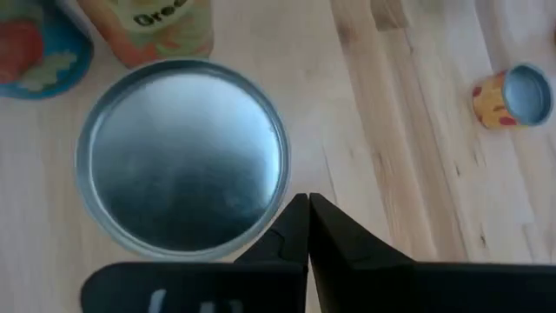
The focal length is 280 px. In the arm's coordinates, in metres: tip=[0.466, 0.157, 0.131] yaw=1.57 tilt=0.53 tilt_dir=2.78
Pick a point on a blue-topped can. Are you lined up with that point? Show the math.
Blue-topped can: pixel (45, 47)
Spot straight below the gripper: (259, 200)
Error right in the image ≈ -0.125 m
Error up in the image ≈ 0.079 m
Image right, in the arm's axes = (cos(yaw), sin(yaw)) = (cos(1.57), sin(1.57)) = (0.001, 1.000)
Image up, in the arm's axes = (-sin(yaw), cos(yaw)) = (-1.000, 0.001)
Move = error right * image right + error up * image up = -0.125 * (0.001, 1.000) + 0.079 * (-1.000, 0.001) = (-0.079, -0.125) m
Target = tip + move = (0.466, 0.157) + (-0.079, -0.125) = (0.387, 0.032) m
Length of the move = sqrt((-0.079)^2 + (-0.125)^2) = 0.148 m
Lined up (within 0.02 m)? 0.148 >= 0.02, so no
